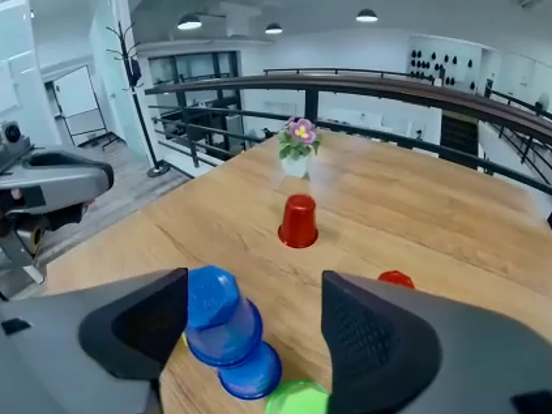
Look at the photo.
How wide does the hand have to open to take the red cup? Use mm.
53 mm
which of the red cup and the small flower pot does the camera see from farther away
the small flower pot
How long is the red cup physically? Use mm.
95 mm
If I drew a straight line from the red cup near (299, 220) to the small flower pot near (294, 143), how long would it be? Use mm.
201 mm
